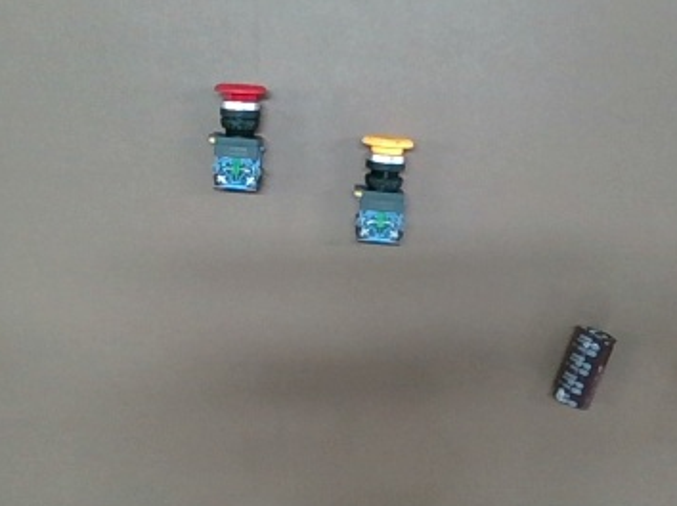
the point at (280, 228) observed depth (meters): 0.587
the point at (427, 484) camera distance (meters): 0.624
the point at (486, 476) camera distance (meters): 0.622
